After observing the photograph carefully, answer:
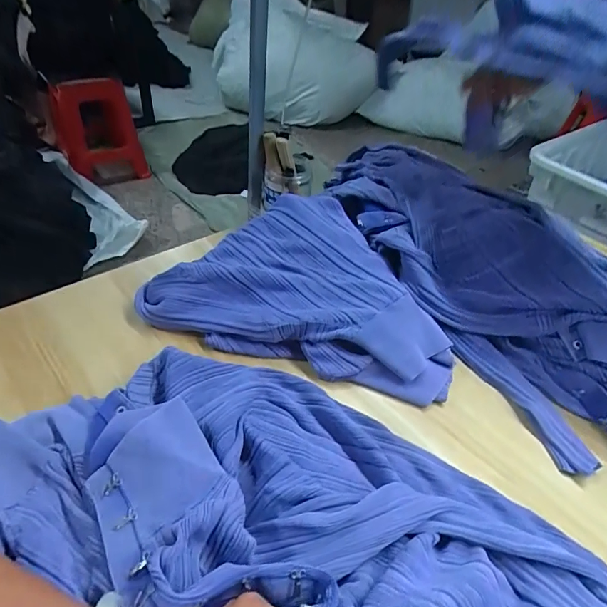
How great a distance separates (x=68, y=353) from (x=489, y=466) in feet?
1.554

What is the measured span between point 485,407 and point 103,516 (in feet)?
1.295

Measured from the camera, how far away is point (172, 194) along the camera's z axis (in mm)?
2053

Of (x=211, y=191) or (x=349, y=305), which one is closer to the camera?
(x=349, y=305)

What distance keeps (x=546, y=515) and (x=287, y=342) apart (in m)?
0.308

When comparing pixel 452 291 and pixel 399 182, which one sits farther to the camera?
pixel 399 182

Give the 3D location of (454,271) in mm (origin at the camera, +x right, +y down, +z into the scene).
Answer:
(202, -42, 564)

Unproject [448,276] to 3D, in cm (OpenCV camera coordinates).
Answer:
(19.4, -3.6, 56.4)

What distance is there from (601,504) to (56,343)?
600 millimetres

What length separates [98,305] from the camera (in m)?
0.553

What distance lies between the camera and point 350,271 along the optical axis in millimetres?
537

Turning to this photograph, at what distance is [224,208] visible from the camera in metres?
2.036

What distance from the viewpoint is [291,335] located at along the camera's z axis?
1.605 ft

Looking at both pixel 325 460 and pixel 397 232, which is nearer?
pixel 325 460

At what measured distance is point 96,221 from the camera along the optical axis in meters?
1.881

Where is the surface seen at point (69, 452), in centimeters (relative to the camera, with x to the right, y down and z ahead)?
(-21.0, 13.4, 37.8)

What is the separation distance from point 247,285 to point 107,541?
0.955 ft

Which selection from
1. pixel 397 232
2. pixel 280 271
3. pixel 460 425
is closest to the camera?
pixel 460 425

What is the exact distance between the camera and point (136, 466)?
34.6 cm

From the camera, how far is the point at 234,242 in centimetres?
54.4

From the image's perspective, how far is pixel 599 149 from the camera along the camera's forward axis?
5.465 ft

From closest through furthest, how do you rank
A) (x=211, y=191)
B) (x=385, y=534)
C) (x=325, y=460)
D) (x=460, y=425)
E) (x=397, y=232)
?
(x=385, y=534) → (x=325, y=460) → (x=460, y=425) → (x=397, y=232) → (x=211, y=191)

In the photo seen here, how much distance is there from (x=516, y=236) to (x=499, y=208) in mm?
52
